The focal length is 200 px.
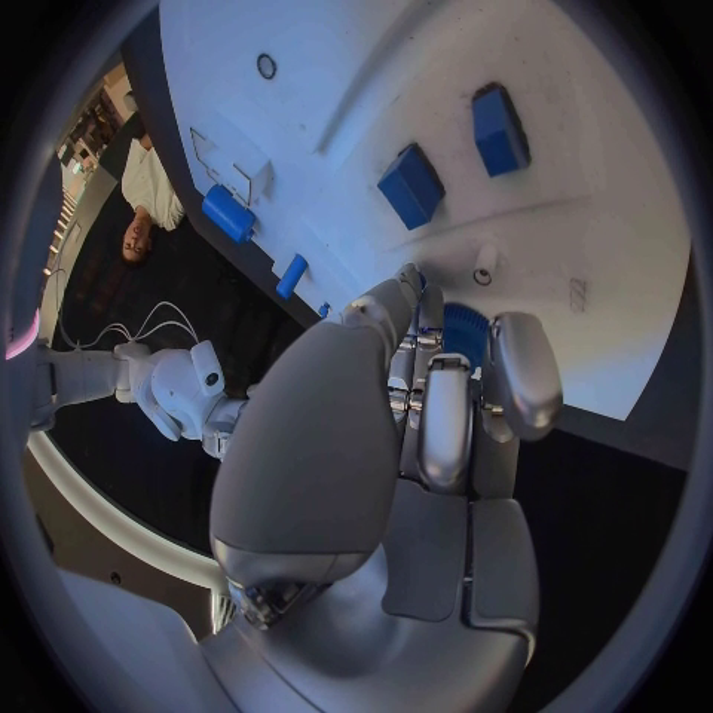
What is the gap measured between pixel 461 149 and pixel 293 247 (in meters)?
0.178

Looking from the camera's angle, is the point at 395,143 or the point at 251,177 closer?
the point at 395,143

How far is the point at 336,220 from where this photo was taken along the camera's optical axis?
5.05 inches

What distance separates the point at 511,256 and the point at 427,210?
1.82 inches

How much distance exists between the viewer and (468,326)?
125 millimetres

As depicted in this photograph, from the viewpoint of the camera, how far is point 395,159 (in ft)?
0.205

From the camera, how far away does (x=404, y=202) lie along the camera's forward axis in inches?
2.51

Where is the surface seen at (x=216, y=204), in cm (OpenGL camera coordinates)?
(-15.0, 12.7, -15.4)

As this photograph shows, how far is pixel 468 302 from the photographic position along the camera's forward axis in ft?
0.390

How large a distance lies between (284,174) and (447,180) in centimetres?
11.1

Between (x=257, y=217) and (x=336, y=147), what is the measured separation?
0.492ft

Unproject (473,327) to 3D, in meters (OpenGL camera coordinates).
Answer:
(0.076, 0.016, -0.123)

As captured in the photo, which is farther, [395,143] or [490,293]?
[490,293]

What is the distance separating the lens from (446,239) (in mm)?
91

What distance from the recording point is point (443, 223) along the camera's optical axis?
0.256 feet

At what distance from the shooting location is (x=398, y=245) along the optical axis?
0.113 metres

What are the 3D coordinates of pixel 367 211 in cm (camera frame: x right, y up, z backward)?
(0.4, 6.7, -10.4)

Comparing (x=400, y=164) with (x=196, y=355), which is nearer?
(x=400, y=164)

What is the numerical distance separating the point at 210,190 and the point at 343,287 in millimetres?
173

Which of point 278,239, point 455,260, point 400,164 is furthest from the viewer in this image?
point 278,239

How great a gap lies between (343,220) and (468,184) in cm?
8.7

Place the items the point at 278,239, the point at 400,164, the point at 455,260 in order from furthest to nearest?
the point at 278,239 > the point at 455,260 > the point at 400,164

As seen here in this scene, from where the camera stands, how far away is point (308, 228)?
152 mm
